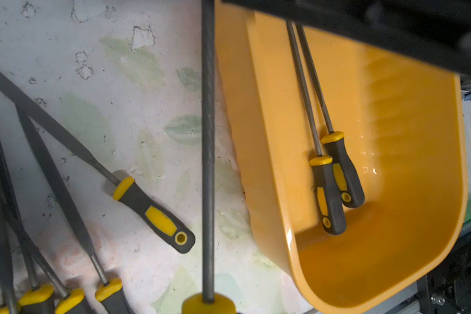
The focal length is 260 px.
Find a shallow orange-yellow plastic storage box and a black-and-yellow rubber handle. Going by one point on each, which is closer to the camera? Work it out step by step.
Shallow orange-yellow plastic storage box: at (392, 98), depth ≈ 21.9 cm
Black-and-yellow rubber handle: at (165, 224), depth ≈ 16.5 cm
Compare the depths: 16.5 < 21.9
Answer: black-and-yellow rubber handle
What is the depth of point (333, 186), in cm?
21.2
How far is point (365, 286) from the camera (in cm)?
17.9
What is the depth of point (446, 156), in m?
0.20
